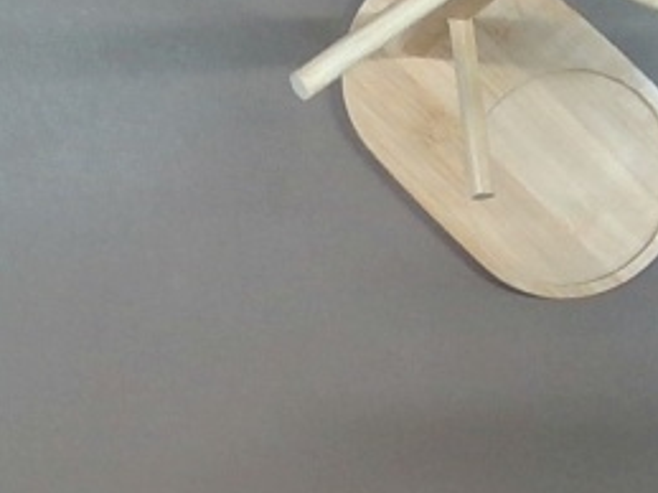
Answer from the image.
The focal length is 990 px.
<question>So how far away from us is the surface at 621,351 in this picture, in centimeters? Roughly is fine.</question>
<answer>59 cm, roughly.</answer>
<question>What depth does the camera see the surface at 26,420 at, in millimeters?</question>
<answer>Roughly 575 mm from the viewpoint.</answer>
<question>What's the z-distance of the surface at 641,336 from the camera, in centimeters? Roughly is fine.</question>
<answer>I'd estimate 59 cm.</answer>
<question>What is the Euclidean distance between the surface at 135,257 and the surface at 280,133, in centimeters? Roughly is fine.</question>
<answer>Around 11 cm, point to point.</answer>
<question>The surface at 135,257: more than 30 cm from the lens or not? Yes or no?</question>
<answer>Yes.</answer>
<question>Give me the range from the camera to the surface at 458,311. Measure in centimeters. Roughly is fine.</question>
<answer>Somewhere near 58 cm.</answer>
